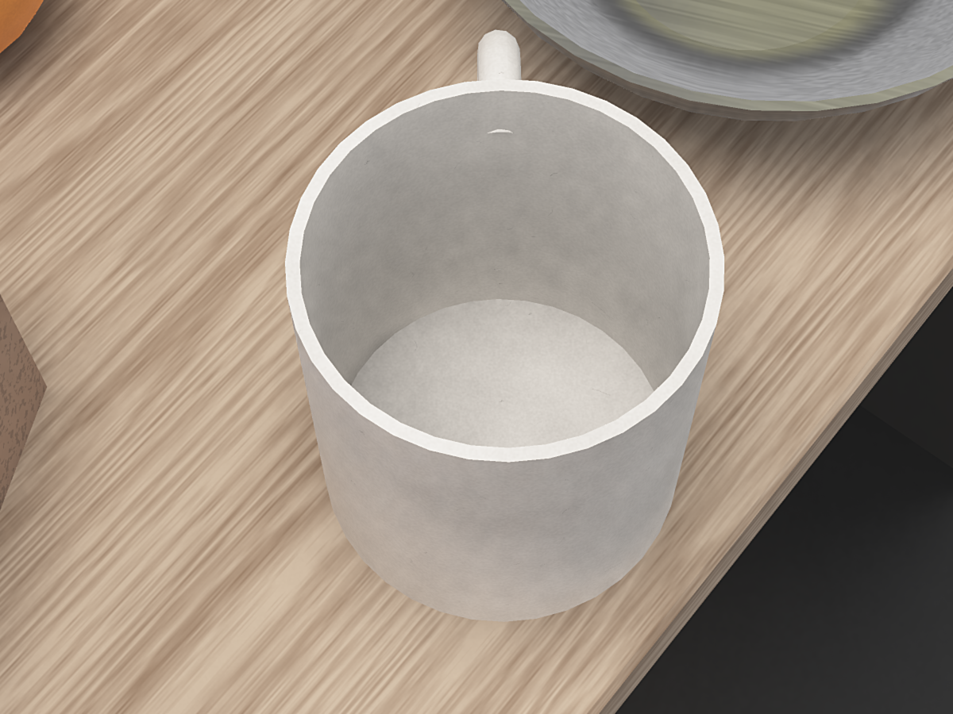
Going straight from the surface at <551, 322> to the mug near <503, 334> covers 13 mm.
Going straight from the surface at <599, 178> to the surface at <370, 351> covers 88 mm.
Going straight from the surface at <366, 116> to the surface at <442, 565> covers 152 mm.
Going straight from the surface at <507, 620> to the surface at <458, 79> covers 161 mm.
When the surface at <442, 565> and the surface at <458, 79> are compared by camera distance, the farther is the surface at <458, 79>.
